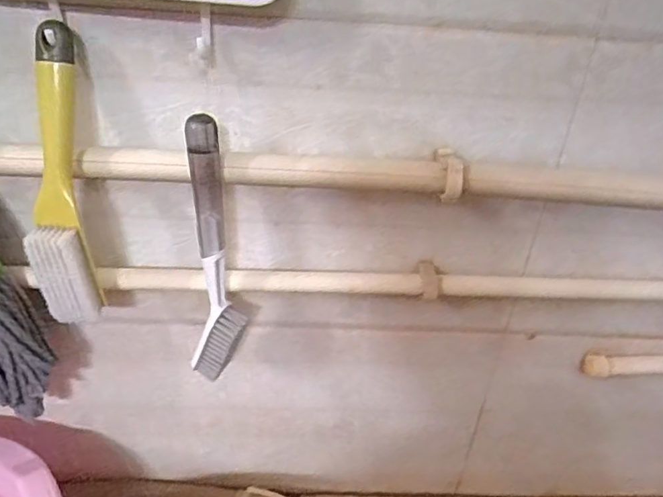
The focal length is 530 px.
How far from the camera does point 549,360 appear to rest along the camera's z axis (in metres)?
0.604

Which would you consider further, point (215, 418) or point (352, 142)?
point (215, 418)

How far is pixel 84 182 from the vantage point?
18.07 inches

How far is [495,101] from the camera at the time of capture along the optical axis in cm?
43.0

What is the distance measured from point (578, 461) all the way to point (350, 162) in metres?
0.537

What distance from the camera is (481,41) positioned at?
1.329 ft

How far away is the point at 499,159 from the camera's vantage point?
1.494ft

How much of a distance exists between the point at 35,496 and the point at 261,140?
391 mm

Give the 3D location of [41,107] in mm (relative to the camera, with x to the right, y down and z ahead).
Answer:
(-210, -102, 386)

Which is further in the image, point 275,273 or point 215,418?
point 215,418

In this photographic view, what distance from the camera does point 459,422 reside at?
65.9cm

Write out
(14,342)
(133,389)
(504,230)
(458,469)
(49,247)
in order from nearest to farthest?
(49,247) → (14,342) → (504,230) → (133,389) → (458,469)

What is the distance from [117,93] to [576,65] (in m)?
0.360

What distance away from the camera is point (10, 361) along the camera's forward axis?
45.0cm

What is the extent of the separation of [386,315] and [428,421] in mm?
187

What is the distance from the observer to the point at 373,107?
1.408 feet

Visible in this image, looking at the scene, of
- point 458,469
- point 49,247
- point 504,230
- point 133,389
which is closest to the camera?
point 49,247

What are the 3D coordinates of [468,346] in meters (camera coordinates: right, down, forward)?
(0.153, 0.109, 0.592)

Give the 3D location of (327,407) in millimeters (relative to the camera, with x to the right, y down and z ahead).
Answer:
(-5, 187, 626)

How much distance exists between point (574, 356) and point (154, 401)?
48.5 cm

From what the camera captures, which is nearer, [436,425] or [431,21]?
[431,21]

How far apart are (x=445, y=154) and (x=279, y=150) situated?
13.8 cm

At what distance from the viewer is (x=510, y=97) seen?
0.429 metres
